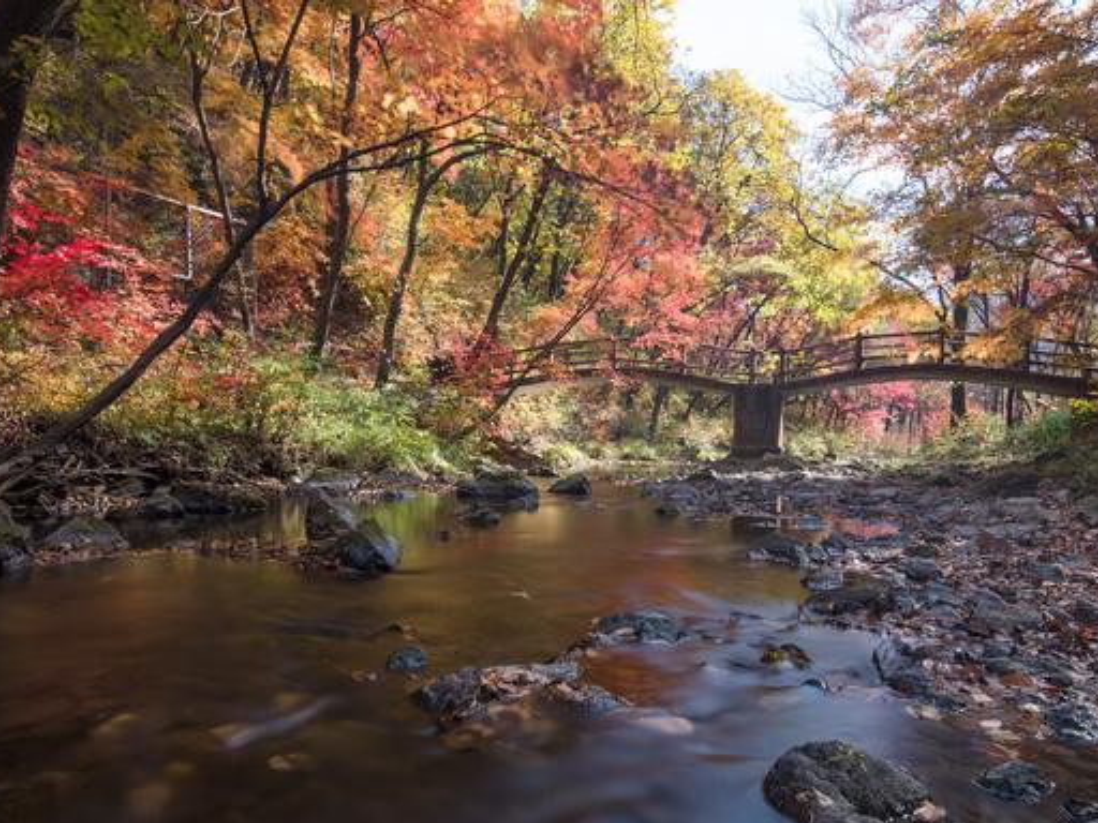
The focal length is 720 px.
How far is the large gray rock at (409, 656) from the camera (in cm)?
370.2
